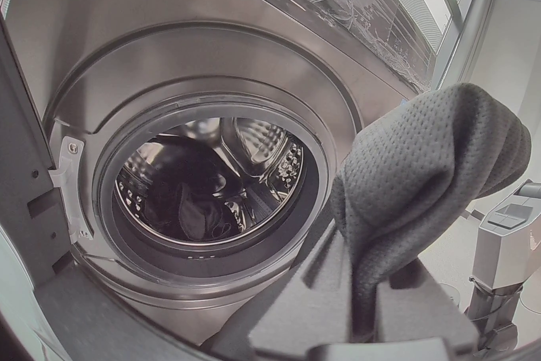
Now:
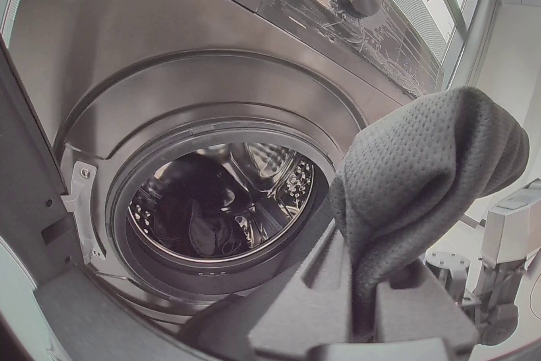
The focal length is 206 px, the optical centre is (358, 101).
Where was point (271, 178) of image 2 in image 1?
[262, 164]
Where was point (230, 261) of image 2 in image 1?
[220, 244]
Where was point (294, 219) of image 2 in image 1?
[284, 203]
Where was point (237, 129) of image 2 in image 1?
[223, 103]
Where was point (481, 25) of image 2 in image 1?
[477, 17]
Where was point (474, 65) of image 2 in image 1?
[468, 57]
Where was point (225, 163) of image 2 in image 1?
[217, 147]
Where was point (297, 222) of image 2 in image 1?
[287, 205]
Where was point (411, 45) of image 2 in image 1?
[404, 30]
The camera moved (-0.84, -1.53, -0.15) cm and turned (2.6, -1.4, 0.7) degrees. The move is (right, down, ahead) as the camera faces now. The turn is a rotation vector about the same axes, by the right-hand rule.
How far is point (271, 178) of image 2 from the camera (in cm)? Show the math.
In image 1: (262, 164)
Lens distortion: too large to triangulate
Depth: about 57.0 cm
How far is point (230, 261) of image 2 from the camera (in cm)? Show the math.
In image 1: (220, 244)
Lens distortion: too large to triangulate
Depth: about 28.6 cm
